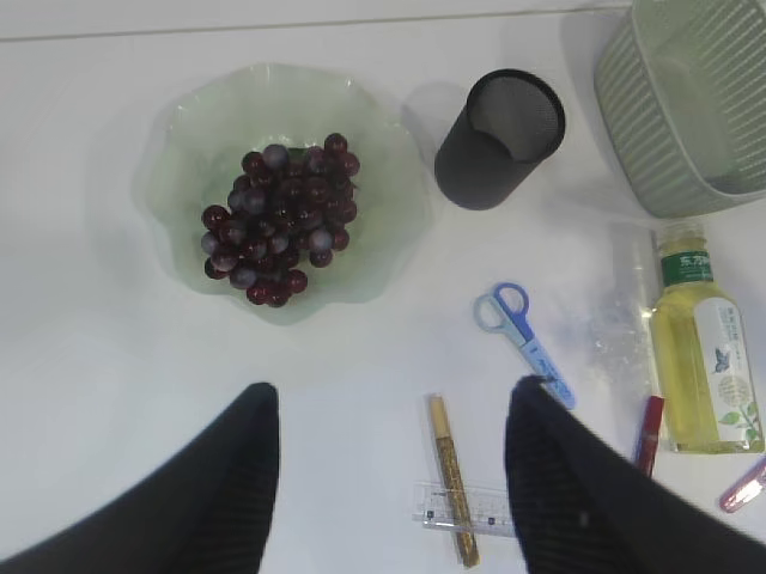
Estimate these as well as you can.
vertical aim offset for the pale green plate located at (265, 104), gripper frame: up by 2 centimeters
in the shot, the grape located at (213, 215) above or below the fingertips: above
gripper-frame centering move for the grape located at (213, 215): left by 13 centimeters / down by 4 centimeters
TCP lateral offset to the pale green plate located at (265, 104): left by 11 centimeters
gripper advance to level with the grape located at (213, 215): 30 centimeters
